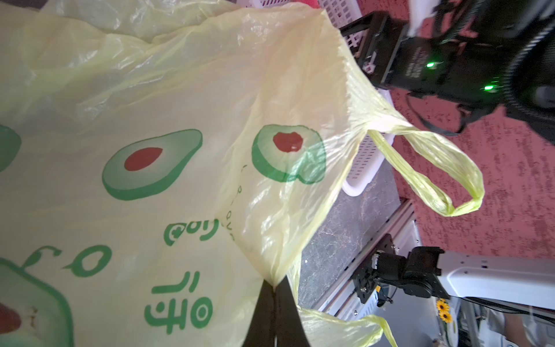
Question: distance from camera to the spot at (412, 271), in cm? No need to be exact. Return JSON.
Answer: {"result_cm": 39}

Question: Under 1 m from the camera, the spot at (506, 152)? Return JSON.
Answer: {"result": true}

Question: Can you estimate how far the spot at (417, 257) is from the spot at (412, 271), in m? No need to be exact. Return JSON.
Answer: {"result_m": 0.04}

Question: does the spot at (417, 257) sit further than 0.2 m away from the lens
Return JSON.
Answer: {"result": true}

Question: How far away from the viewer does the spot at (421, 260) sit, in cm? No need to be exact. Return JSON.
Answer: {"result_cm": 40}

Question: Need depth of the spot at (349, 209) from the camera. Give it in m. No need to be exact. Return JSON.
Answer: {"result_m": 0.47}

